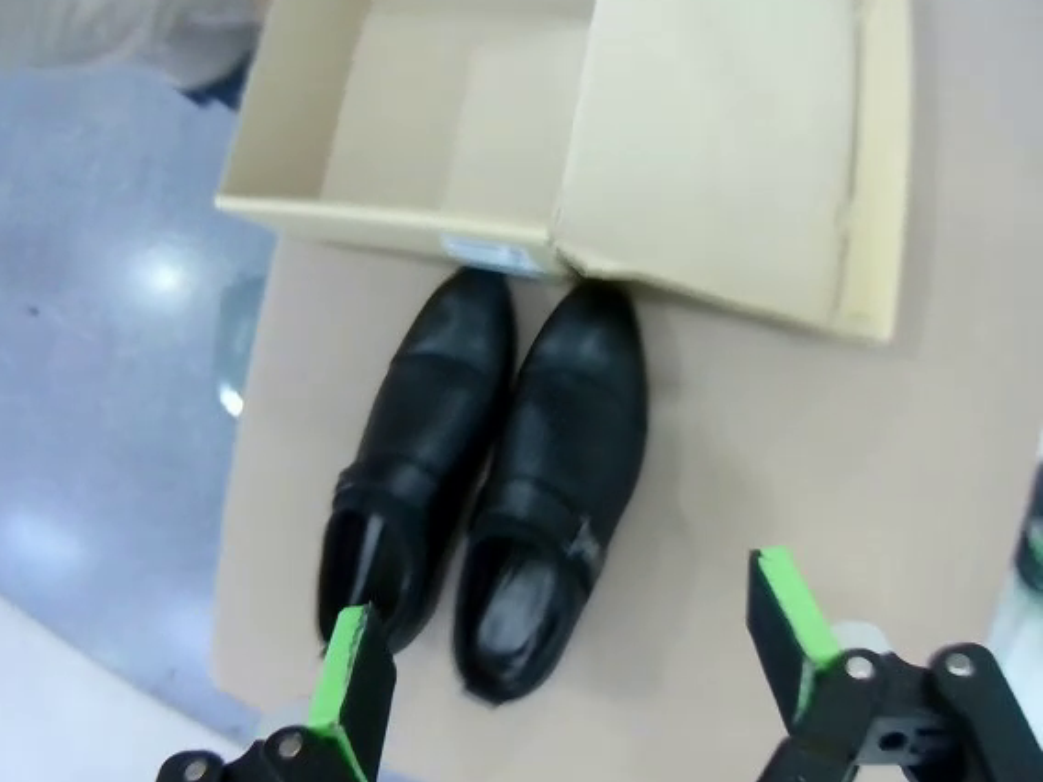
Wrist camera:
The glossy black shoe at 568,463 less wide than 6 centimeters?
No
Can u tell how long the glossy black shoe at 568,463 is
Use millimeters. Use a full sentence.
End to end, the glossy black shoe at 568,463 spans about 264 millimeters.
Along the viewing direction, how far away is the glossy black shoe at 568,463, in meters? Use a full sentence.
The glossy black shoe at 568,463 sits 0.382 meters from the camera.
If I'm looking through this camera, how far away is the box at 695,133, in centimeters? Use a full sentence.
The distance from the camera to the box at 695,133 is 32.4 centimeters.
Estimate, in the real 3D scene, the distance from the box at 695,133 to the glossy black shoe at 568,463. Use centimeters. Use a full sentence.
The real-world distance between the box at 695,133 and the glossy black shoe at 568,463 is approximately 20.3 centimeters.
